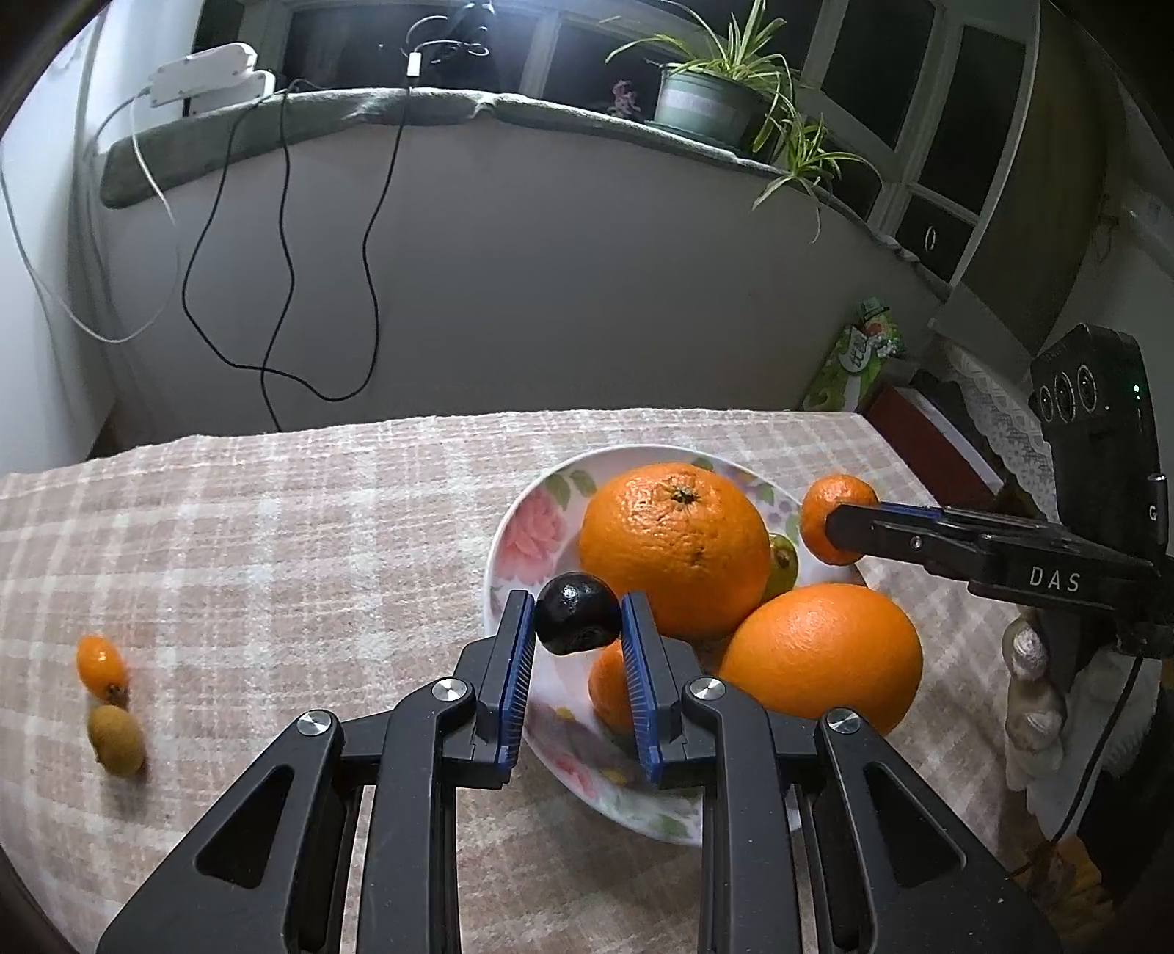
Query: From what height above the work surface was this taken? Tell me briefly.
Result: The lens's height over the work surface is 16.4 cm.
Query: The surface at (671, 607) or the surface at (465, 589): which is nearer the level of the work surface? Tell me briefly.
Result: Of the surface at (671, 607) and the surface at (465, 589), the surface at (465, 589) is lower.
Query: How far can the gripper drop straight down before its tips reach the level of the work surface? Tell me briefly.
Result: The fingertips are 5.0 cm off the work surface.
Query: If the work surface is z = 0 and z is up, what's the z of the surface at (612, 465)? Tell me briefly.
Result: Relative to the work surface, the height of the surface at (612, 465) is 3.0 cm.
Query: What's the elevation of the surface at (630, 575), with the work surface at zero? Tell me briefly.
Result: Measured up from the work surface, the surface at (630, 575) is at 4.7 cm.
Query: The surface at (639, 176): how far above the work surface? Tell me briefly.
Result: Measured up from the work surface, the surface at (639, 176) is at 13.1 cm.
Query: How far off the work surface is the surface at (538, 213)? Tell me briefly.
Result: Measured up from the work surface, the surface at (538, 213) is at 6.6 cm.
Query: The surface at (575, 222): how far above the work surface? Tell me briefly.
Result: The surface at (575, 222) is 6.0 cm above the work surface.
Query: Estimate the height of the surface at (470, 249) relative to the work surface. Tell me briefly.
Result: Relative to the work surface, the height of the surface at (470, 249) is 1.7 cm.
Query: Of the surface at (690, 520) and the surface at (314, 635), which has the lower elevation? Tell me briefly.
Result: Of the surface at (690, 520) and the surface at (314, 635), the surface at (314, 635) is lower.
